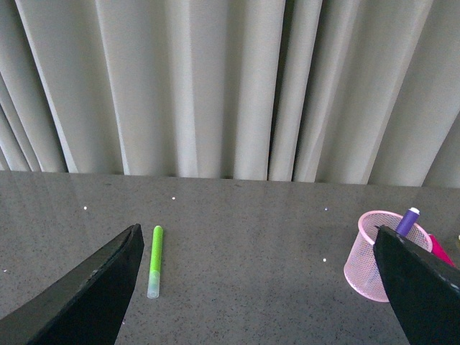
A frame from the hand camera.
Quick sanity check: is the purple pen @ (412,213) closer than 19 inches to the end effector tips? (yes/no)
yes
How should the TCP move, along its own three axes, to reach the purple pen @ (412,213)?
right: 9.6 inches / down: 6.7 inches / forward: 9.2 inches
